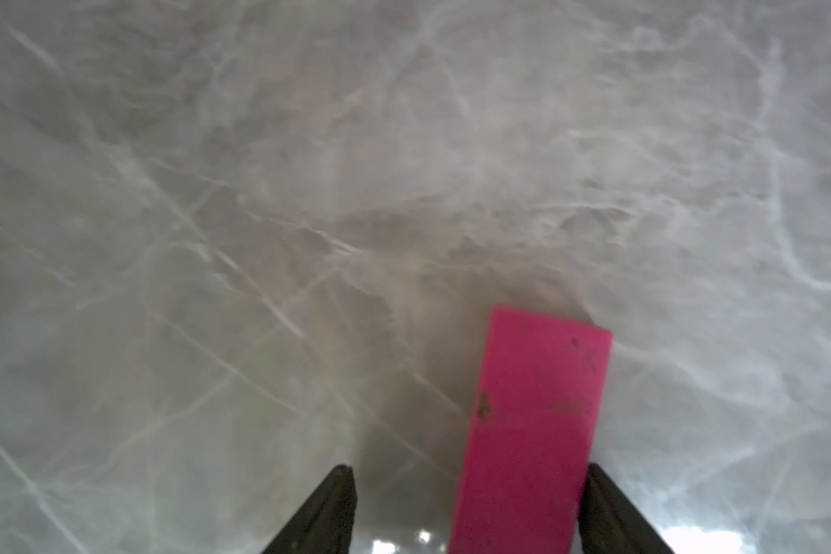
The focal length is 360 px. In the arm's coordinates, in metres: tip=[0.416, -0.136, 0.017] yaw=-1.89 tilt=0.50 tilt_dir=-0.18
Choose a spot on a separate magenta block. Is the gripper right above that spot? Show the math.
Separate magenta block: at (532, 446)
Spot straight below the gripper: (463, 487)
Error right in the picture ~ 0.017 m
Error up in the picture ~ 0.014 m
Picture right, in the arm's axes = (cos(yaw), sin(yaw)) = (cos(-1.89), sin(-1.89)) = (-0.314, -0.949)
Picture up, in the arm's axes = (-sin(yaw), cos(yaw)) = (0.949, -0.314)
Move = error right * picture right + error up * picture up = 0.017 * (-0.314, -0.949) + 0.014 * (0.949, -0.314) = (0.008, -0.021) m
Target = tip + move = (0.416, -0.136) + (0.008, -0.021) = (0.424, -0.157) m
Length of the move = sqrt(0.008**2 + (-0.021)**2) = 0.022 m
Lined up (within 0.02 m)? 0.022 >= 0.02, so no
